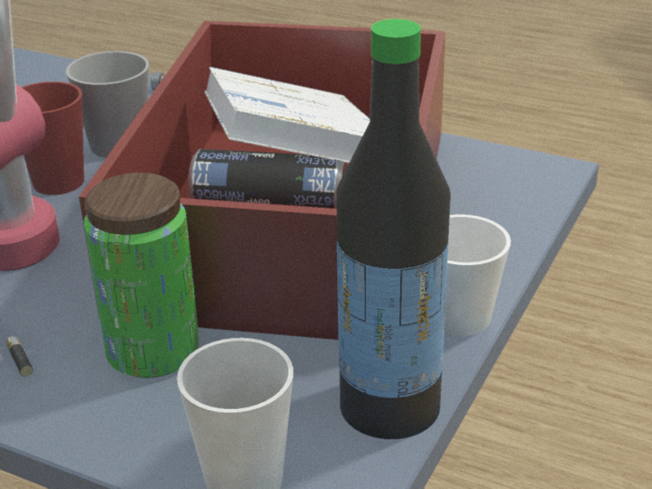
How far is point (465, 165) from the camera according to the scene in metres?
1.131

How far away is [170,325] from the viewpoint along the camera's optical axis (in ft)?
2.708

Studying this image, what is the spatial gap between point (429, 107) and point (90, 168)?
0.383 metres

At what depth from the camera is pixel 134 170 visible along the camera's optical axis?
953 millimetres

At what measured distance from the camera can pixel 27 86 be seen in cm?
108.8

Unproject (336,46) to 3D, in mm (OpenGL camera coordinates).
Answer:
(11, 210, -1148)

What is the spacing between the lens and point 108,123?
3.713 ft

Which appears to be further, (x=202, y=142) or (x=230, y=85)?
(x=202, y=142)

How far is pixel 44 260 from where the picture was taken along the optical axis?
99.6 cm

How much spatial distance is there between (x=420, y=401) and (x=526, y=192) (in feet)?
1.223

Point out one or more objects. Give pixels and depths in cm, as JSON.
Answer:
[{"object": "battery", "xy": [19, 356], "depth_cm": 86.1}]

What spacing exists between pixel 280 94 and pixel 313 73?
0.514ft

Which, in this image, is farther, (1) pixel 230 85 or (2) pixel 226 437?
(1) pixel 230 85

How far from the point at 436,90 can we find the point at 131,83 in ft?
1.031

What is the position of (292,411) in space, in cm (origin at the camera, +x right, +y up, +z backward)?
(-2.6, -12.6, -81.5)

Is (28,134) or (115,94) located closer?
(28,134)

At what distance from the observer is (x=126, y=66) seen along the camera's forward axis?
46.24 inches

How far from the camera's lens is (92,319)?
91.7 cm
